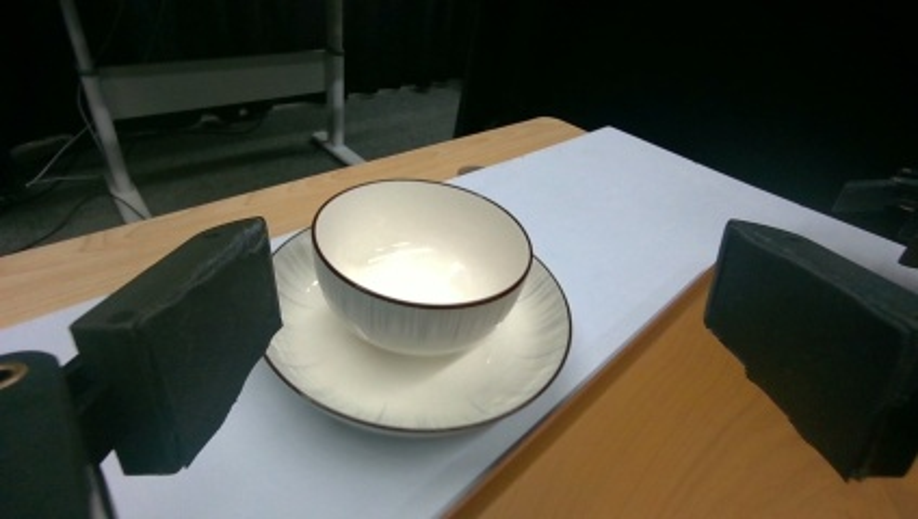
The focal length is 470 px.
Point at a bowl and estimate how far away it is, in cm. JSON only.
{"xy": [423, 249], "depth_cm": 31.8}
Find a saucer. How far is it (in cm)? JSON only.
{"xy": [390, 392], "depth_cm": 24.4}
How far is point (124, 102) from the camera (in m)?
1.326
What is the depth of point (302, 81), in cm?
163.7
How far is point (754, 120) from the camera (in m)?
0.885
